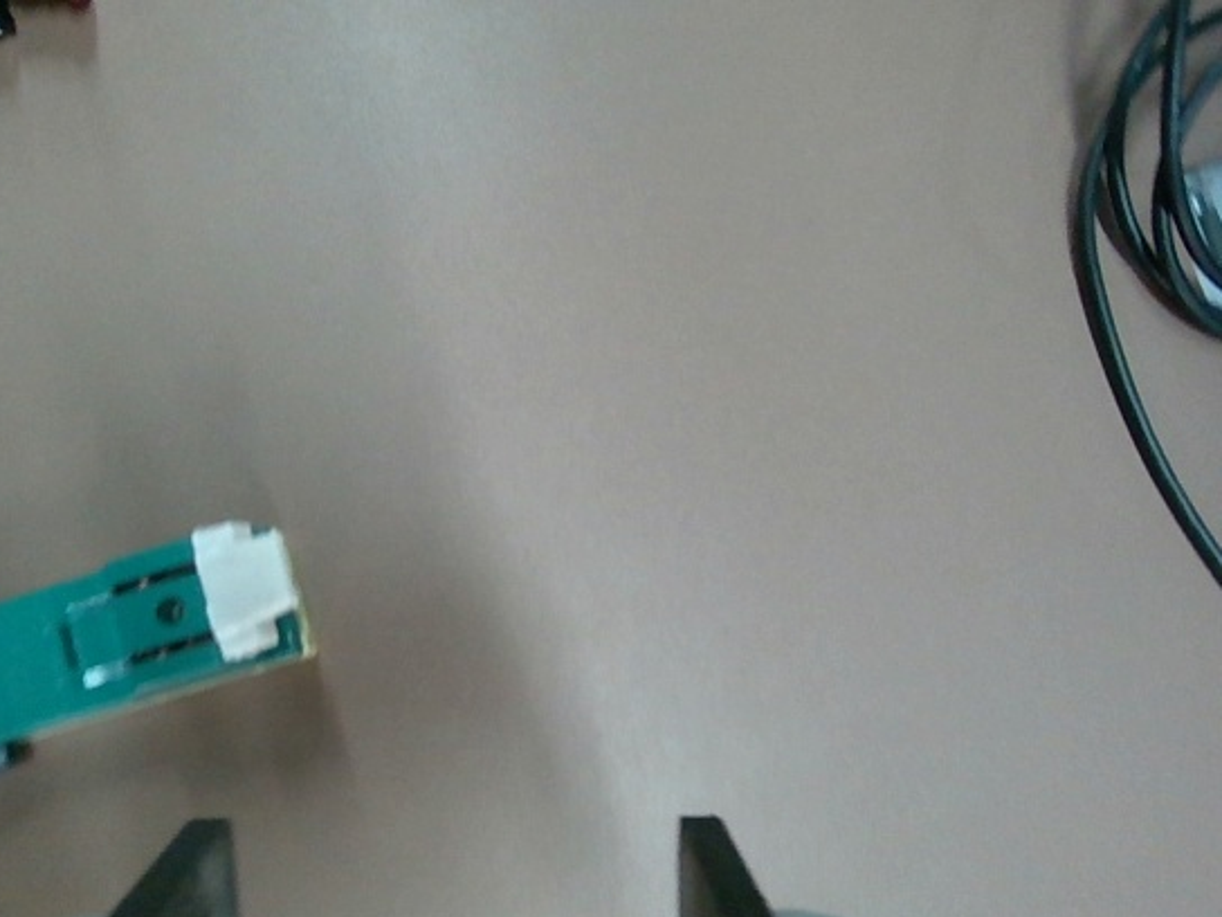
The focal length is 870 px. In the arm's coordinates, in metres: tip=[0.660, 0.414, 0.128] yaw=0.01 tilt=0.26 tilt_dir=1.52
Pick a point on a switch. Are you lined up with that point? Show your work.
Switch: at (79, 652)
Where the gripper would land: (468, 775)
Offset right in the image: about -0.121 m
Offset up in the image: about 0.043 m
Image right, in the arm's axes = (cos(yaw), sin(yaw)) = (cos(0.01), sin(0.01)) = (1.000, 0.010)
Image up, in the arm's axes = (-sin(yaw), cos(yaw)) = (-0.010, 1.000)
Move = offset right * image right + offset up * image up = -0.121 * (1.000, 0.010) + 0.043 * (-0.010, 1.000) = (-0.121, 0.042) m
New position = tip + move = (0.660, 0.414) + (-0.121, 0.042) = (0.539, 0.456) m
Distance to move = sqrt((-0.121)^2 + 0.042^2) = 0.128 m
Lined up (within 0.02 m)? 0.128 >= 0.02, so no
